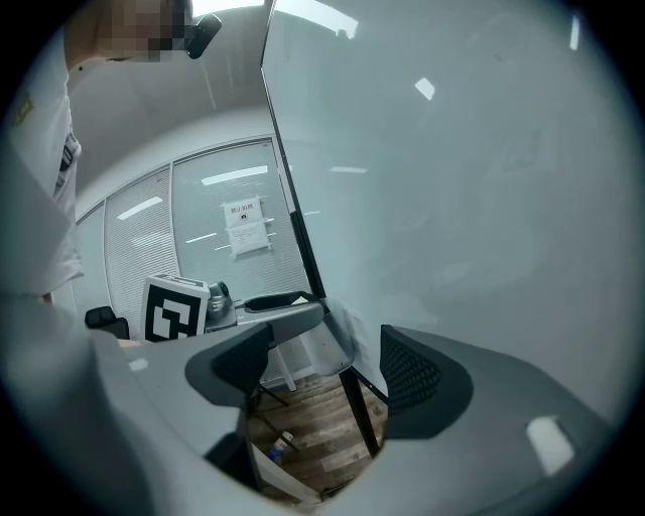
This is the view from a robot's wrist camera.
Measure the spot at pixel (363, 182) to the spot at pixel (238, 217), straight line. Report lengths in cm. Round it. Write numbers in words.

one hundred thirty-one centimetres

The spot at pixel (386, 286) is how far from the camera (cm)? Round it. Write numbers in words.

twelve centimetres

What's the straight distance from the spot at pixel (365, 325) over to the spot at pixel (336, 346) (cm)? Round it. Write numbers in words.

five centimetres

How far does the spot at pixel (335, 386) sit from the spot at pixel (289, 118) (cm)? Round it. Write numbers in words.

one hundred fifty-four centimetres

Looking at this photo, what's the depth of the spot at pixel (336, 346) (cm)? Round it. Write numbers in words.

nineteen centimetres

What's the distance to the spot at pixel (335, 386) from the camera position (cm)? Round it. Write numbers in words.

one hundred two centimetres

i need the depth for the spot at pixel (238, 217)
Report lengths in cm. Round it. Write numbers in words.

one hundred sixteen centimetres

